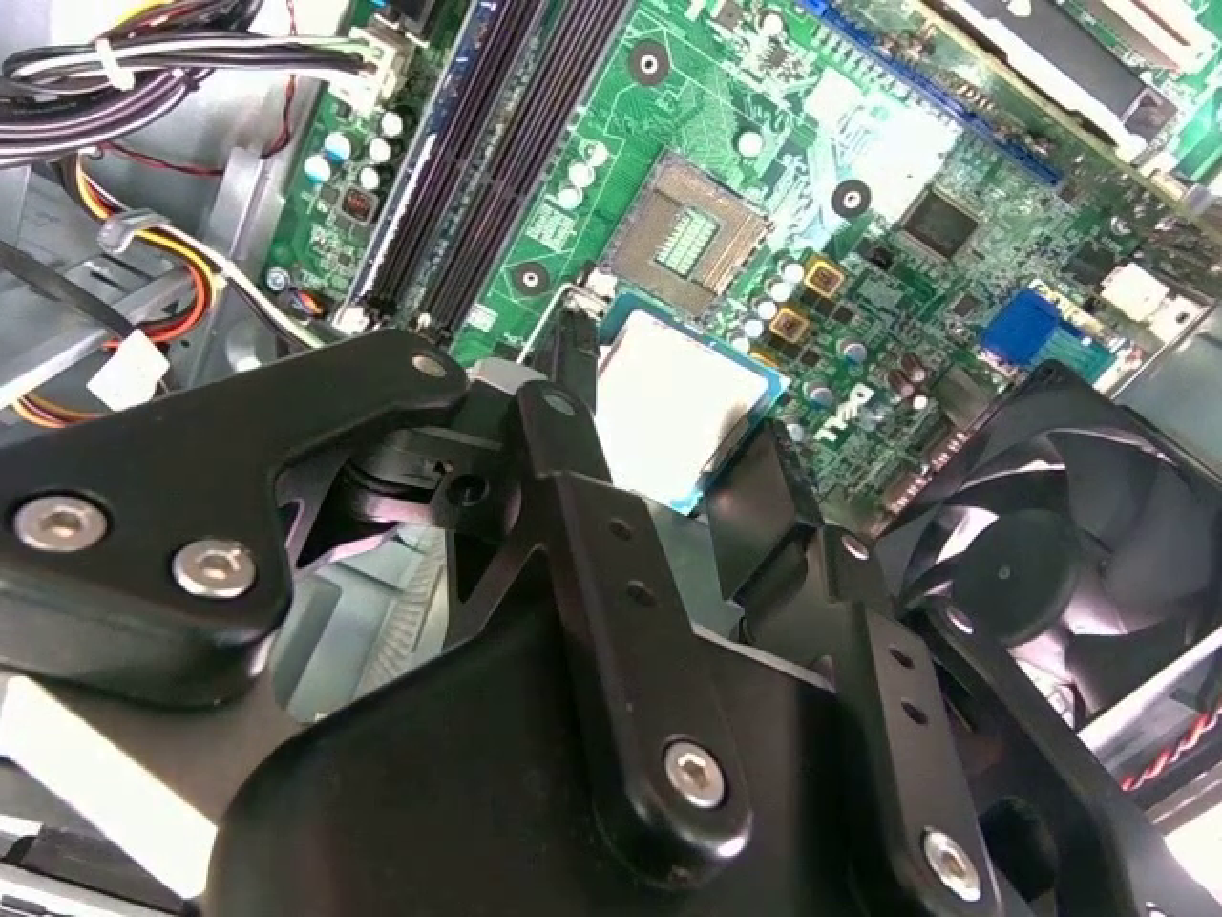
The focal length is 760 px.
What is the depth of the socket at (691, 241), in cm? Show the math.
Actual size ≈ 4.0 cm
Edge pixels: (635, 208), (740, 270)
Apparent size = √((740 − 635)² + (270 − 208)²) = 122 px
Depth = focal length × actual size / apparent size = 760 × 4.0 / 122 = 24.9 cm
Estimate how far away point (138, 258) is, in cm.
25.1
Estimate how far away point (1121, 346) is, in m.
0.227
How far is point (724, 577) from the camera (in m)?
0.139
